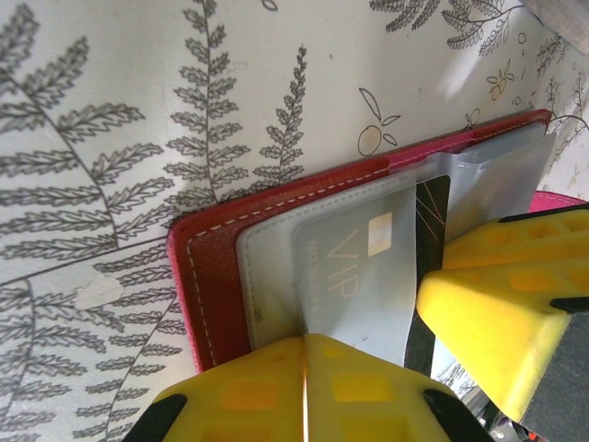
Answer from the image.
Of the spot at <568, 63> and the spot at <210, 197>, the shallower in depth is the spot at <210, 197>.
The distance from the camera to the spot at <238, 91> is 6 cm.
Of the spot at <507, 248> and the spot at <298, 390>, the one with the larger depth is the spot at <507, 248>.
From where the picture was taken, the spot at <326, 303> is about 9 cm away.
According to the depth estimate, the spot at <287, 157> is 8 cm from the camera.
